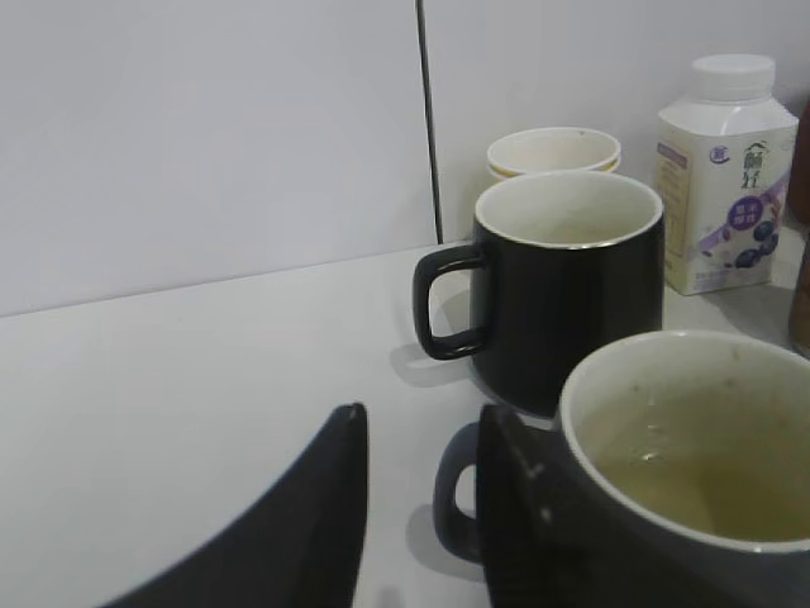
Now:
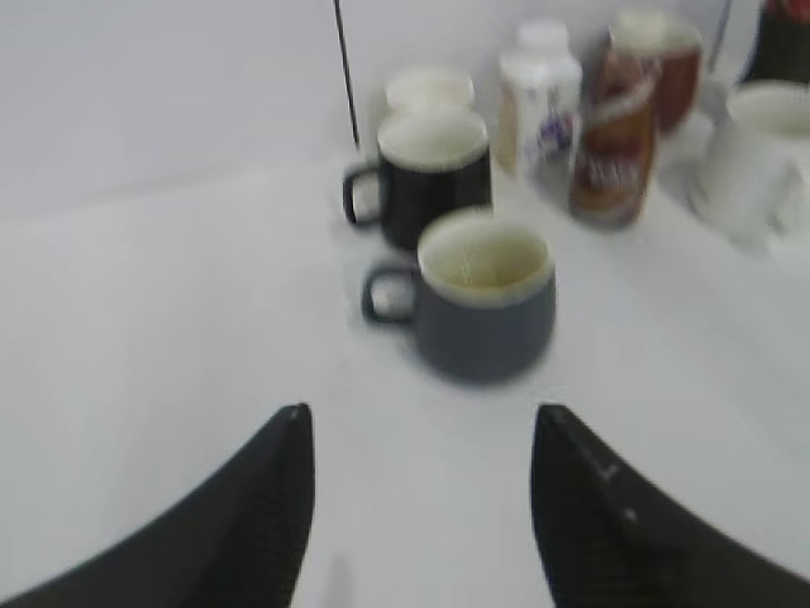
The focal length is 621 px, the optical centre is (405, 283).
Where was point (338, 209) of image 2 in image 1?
[406, 325]
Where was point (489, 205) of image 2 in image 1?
[660, 326]
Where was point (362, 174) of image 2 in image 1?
[447, 267]
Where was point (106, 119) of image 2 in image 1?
[98, 190]
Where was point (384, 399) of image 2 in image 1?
out of view
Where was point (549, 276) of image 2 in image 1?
out of view
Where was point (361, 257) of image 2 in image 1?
[439, 403]
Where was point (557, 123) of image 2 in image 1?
[756, 205]
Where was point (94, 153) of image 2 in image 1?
[79, 237]
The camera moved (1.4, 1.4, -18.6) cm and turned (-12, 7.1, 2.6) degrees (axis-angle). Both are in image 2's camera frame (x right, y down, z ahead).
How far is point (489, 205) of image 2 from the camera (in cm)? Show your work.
In image 1: (660, 326)
Lens distortion: small
Corrected for the turn = (660, 326) rotated by (12, -7.1, -2.6) degrees = (574, 187)
Shift in x = 574 - 489 = 85 px
Pixels from centre = 574 - 405 = 169 px
Depth = (focal length * move right - pixels from centre * move ahead) / shift = (621 * 1.4 - 169 * (-18.6)) / 85 = (869.4 - (-3143.4)) / 85 = 4012.8 / 85 = 47.2 cm
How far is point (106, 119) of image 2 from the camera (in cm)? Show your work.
In image 1: (98, 190)
Lens distortion: small
Corrected for the turn = (98, 190) rotated by (12, -7.1, -2.6) degrees = (-34, 56)
Shift in x = -34 - 106 = -140 px
Pixels from centre = -34 - 405 = -439 px
Depth = (focal length * move right - pixels from centre * move ahead) / shift = (621 * 1.4 - (-439) * (-18.6)) / (-140) = (869.4 - 8165.4) / (-140) = -7296 / (-140) = 52.1 cm
